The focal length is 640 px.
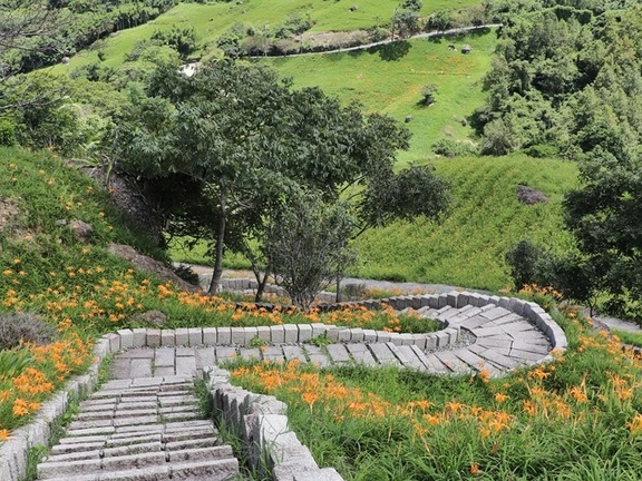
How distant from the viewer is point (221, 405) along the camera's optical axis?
603 cm

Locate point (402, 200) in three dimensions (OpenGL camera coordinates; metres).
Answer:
(2.47, 1.15, -19.27)

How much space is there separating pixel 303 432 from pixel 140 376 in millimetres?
6104

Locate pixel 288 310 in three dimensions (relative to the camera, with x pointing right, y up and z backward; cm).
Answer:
(-74, -163, -1494)

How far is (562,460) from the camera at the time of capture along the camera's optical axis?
3592 mm

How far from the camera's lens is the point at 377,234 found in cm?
3017

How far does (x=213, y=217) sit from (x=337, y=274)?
391 cm

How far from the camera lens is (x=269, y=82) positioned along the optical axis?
1652cm

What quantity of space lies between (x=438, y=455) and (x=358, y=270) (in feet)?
74.0

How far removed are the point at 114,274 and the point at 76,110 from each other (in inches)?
649

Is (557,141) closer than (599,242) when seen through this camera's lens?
No

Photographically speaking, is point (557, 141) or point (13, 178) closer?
point (13, 178)

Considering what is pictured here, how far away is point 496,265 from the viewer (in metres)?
27.3

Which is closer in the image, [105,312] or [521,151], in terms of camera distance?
[105,312]

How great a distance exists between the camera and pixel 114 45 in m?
35.8

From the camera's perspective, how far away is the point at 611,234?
16.4 metres

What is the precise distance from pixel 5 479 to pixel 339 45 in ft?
93.1

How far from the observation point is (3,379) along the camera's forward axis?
20.1 feet

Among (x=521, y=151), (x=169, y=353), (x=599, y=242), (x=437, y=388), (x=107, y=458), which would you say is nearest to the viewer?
(x=107, y=458)

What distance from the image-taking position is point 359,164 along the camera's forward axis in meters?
17.8

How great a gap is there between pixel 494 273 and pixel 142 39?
2065cm

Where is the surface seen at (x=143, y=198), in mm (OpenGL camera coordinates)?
(-4637, 1056, -17533)

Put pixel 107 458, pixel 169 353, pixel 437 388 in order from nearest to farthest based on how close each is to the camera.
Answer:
1. pixel 107 458
2. pixel 437 388
3. pixel 169 353
